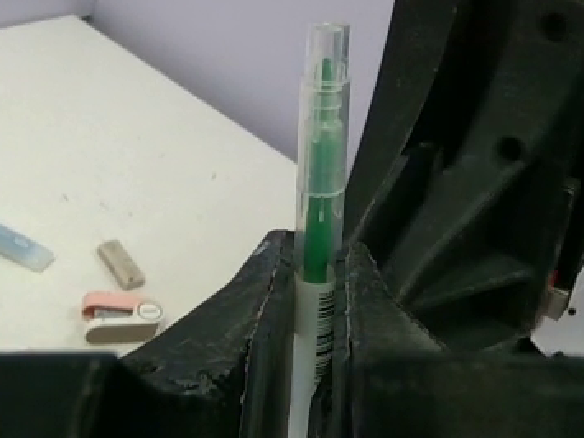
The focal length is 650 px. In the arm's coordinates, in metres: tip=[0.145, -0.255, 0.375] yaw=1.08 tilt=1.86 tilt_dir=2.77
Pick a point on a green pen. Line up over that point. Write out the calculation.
Green pen: pixel (316, 195)
Going straight down, the gripper lands: below the image
Gap right in the image ≈ -0.009 m
Gap up in the image ≈ -0.011 m (measured parallel to the ground, though from here the point appears above the landing spot)
Image right, in the arm's axes = (cos(yaw), sin(yaw)) = (cos(1.08), sin(1.08)) = (0.471, 0.882)
Image up, in the arm's axes = (-sin(yaw), cos(yaw)) = (-0.882, 0.471)
Move = gap right × image right + gap up × image up = -0.009 × (0.471, 0.882) + (-0.011) × (-0.882, 0.471) = (0.005, -0.013) m
Goal = tip + move = (0.145, -0.255) + (0.005, -0.013) = (0.150, -0.268) m
Distance to move = √(0.005² + (-0.013)²) = 0.014 m
Lined up to begin with (within 0.02 m)? 0.014 < 0.02, so yes
